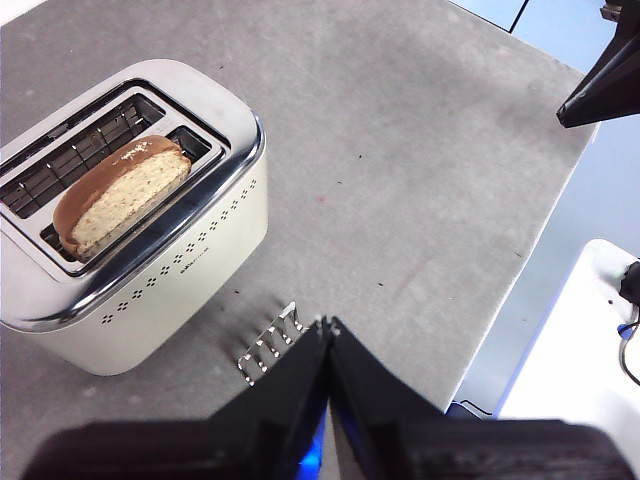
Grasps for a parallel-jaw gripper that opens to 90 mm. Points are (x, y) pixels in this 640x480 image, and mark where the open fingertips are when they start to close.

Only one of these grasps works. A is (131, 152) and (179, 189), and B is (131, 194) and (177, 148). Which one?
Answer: A

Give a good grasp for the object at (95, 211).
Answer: [[51, 193], [169, 209]]

